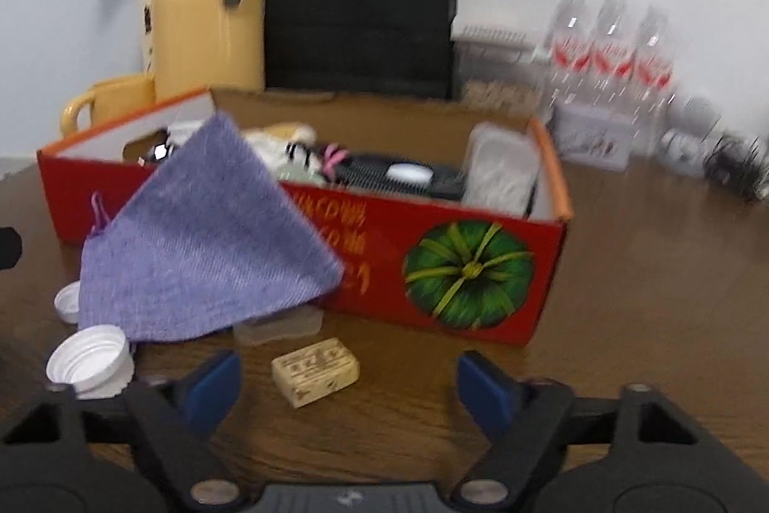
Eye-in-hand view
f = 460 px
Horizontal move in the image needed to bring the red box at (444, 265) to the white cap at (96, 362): left.
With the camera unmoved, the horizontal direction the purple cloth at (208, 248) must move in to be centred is right.
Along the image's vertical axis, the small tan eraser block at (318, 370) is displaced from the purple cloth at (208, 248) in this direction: down.
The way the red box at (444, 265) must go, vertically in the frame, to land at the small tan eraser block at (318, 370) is down.
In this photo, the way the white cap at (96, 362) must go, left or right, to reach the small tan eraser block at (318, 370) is right.
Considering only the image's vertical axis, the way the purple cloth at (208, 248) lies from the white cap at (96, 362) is up.
